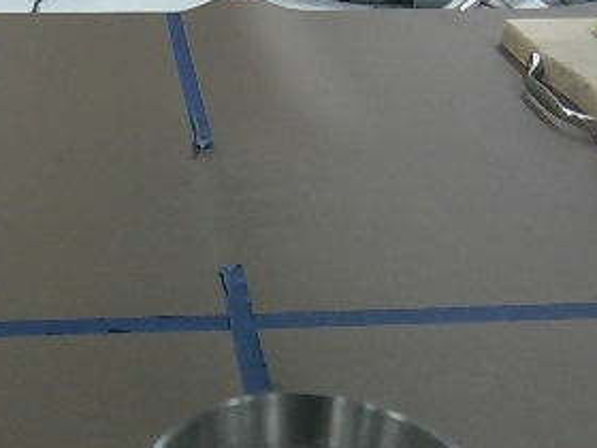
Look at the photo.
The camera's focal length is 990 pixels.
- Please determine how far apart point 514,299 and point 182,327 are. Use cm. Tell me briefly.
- It's about 13.1 centimetres.
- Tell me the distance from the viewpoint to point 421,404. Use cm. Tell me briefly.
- Roughly 33.5 centimetres from the viewpoint.
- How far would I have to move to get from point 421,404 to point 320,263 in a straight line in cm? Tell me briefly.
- Roughly 9.3 centimetres in a straight line.
